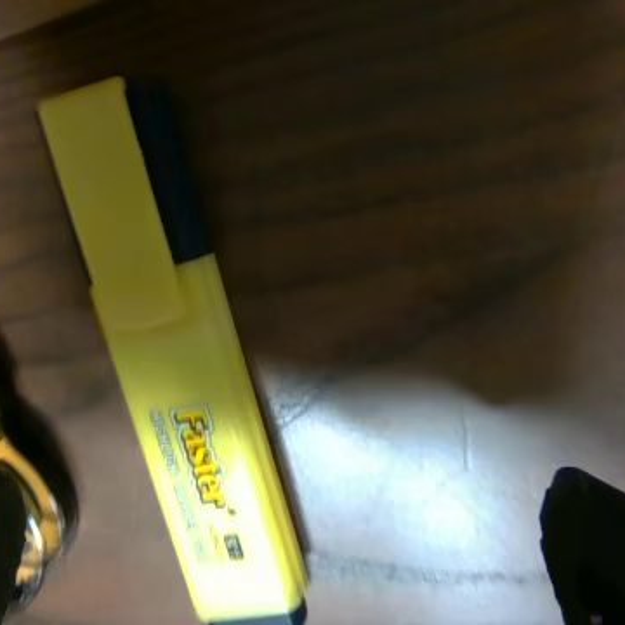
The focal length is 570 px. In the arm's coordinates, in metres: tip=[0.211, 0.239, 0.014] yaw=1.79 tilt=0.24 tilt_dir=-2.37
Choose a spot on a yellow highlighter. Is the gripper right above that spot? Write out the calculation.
Yellow highlighter: at (157, 292)
Spot straight below the gripper: (294, 443)
Error right in the picture ≈ -0.025 m
Error up in the picture ≈ 0.035 m
Picture right, in the arm's axes = (cos(yaw), sin(yaw)) = (cos(1.79), sin(1.79)) = (-0.217, 0.976)
Picture up, in the arm's axes = (-sin(yaw), cos(yaw)) = (-0.976, -0.217)
Move = error right · picture right + error up · picture up = -0.025 · (-0.217, 0.976) + 0.035 · (-0.976, -0.217) = (-0.029, -0.032) m
Target = tip + move = (0.211, 0.239) + (-0.029, -0.032) = (0.182, 0.207) m
Distance to move = √((-0.029)² + (-0.032)²) = 0.043 m
Lined up (within 0.02 m)? 0.043 ≥ 0.02, so no
